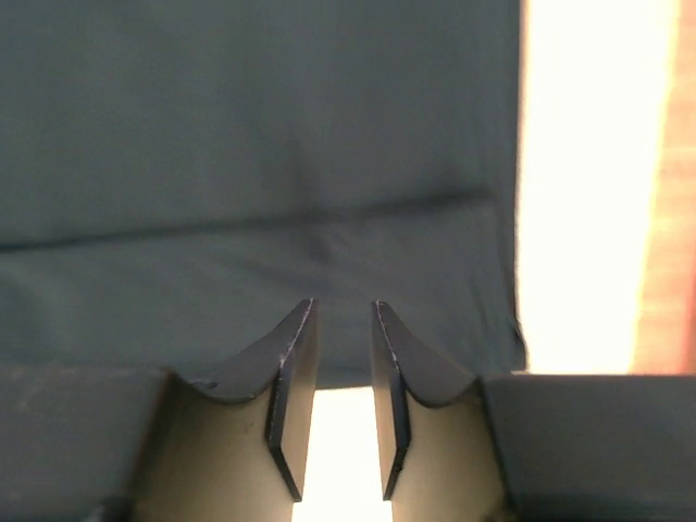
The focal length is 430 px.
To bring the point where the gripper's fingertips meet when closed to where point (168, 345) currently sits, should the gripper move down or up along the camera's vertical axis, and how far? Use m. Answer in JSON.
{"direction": "down", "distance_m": 0.031}

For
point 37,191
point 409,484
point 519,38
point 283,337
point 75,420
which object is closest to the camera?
point 75,420

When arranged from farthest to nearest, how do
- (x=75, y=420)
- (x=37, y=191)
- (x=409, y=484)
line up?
1. (x=37, y=191)
2. (x=409, y=484)
3. (x=75, y=420)

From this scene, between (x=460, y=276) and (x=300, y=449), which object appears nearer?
(x=300, y=449)

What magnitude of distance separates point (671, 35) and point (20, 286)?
0.356 m

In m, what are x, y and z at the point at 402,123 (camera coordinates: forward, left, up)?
(0.208, -0.026, 0.067)

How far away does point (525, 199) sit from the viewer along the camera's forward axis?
216 millimetres

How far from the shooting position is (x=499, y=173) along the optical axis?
0.213 m

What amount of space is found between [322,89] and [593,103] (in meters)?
0.131

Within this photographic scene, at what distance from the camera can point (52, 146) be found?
21.5 cm

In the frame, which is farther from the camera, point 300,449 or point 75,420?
point 300,449

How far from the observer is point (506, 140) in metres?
0.209

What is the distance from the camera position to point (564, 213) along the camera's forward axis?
0.714ft

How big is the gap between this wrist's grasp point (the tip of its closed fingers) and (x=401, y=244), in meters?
0.085

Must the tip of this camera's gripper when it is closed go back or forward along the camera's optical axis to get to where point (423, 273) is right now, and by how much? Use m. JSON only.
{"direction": "forward", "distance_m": 0.079}

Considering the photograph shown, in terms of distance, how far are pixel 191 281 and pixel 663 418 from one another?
22.8 cm

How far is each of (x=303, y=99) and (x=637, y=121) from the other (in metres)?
0.163

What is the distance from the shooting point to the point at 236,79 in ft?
0.671

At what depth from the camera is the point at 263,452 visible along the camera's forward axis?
68mm

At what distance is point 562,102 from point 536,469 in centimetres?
21.4

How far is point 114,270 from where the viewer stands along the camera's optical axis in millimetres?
232

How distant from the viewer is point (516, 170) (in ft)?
0.698

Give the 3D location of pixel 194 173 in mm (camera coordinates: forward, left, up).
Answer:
(217, 79, 44)

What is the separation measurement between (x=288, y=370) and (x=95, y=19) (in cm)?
20.6

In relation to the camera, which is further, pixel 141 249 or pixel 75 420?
pixel 141 249

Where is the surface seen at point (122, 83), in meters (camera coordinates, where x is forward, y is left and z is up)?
(0.206, 0.111, 0.087)

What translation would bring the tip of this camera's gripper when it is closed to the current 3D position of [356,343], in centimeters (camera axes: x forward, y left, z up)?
(9.0, -0.6, -2.8)
